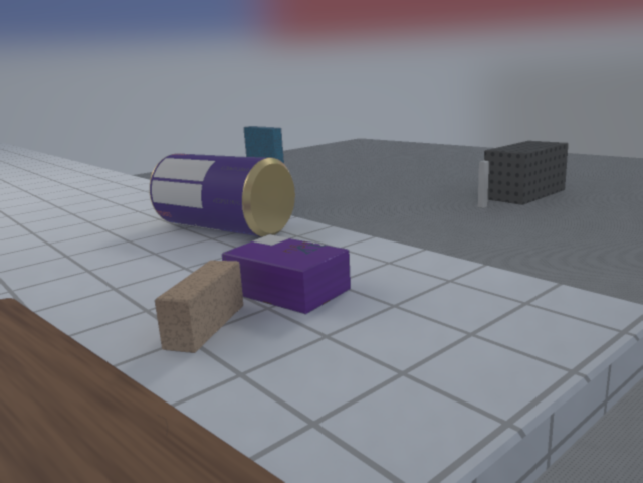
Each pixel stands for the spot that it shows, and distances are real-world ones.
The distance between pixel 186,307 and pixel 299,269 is 6.8 cm.
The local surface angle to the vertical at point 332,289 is 0 deg.
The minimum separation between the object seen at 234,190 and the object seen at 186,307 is 11.4 cm.
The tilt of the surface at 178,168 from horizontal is 42 deg.
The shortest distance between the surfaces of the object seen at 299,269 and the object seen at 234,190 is 6.5 cm.
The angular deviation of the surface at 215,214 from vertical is 18 deg.
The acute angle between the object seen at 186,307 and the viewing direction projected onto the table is 17 deg.
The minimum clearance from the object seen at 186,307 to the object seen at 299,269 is 1.0 cm.
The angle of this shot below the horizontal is 17 deg.
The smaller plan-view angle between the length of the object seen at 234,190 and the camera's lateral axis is 35 deg.
